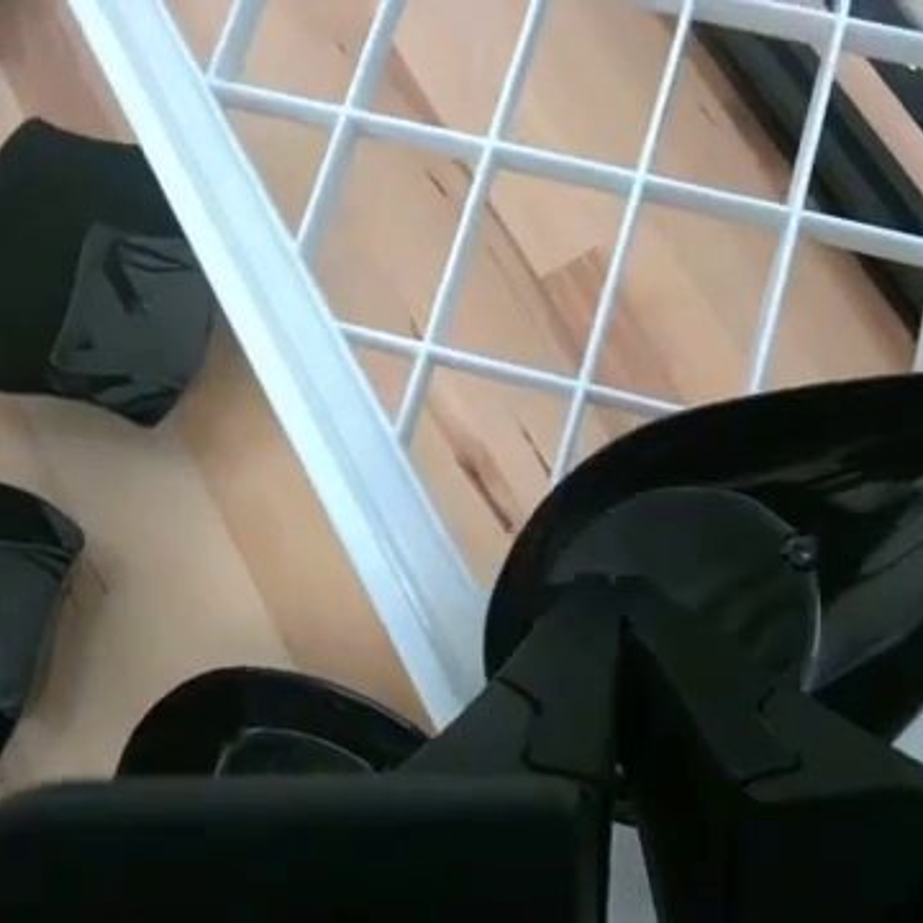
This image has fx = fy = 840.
- Hey, can you tell whether the teardrop plate located at (839,524) is left or right of the gripper in this picture?
- right
- Looking through the camera, how would the white lattice tray located at (303,385) have to move, left/right, up/down and forward/back, to end up at the teardrop plate located at (839,524)?
- 7.1 cm right, 1.9 cm down, 1.7 cm back
